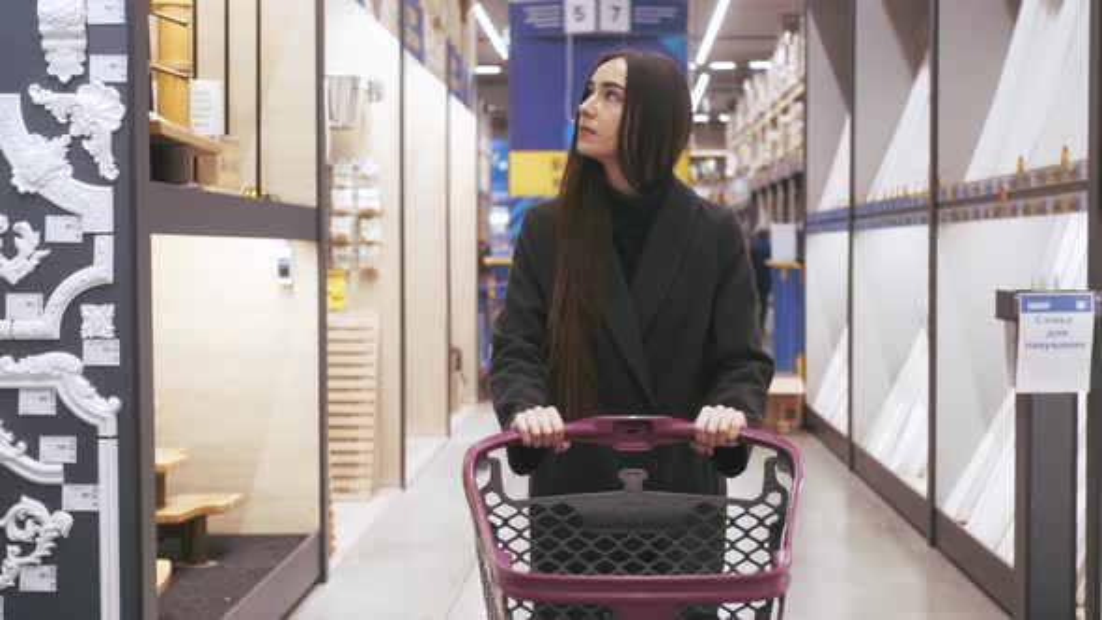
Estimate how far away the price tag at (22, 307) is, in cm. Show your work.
Opposite edges: (5, 306), (43, 306)
Physical size ~ 9.3 cm
Apparent size = 43 - 5 = 38 px
Focal length ~ 1250 px
Distance = focal length * physical size / apparent size = 1250 * 9.3 / 38 = 305.9 cm
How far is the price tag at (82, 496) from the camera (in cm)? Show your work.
Opposite edges: (61, 498), (98, 498)
Physical size ~ 9.0 cm
Apparent size = 98 - 61 = 37 px
Distance = focal length * physical size / apparent size = 1250 * 9.0 / 37 = 304.1 cm
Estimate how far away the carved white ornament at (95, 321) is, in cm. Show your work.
Opposite edges: (80, 326), (115, 326)
Physical size ~ 8.2 cm
Apparent size = 115 - 80 = 35 px
Distance = focal length * physical size / apparent size = 1250 * 8.2 / 35 = 292.9 cm
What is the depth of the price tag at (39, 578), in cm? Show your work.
Opposite edges: (18, 578), (56, 578)
Physical size ~ 9.1 cm
Apparent size = 56 - 18 = 38 px
Distance = focal length * physical size / apparent size = 1250 * 9.1 / 38 = 299.3 cm
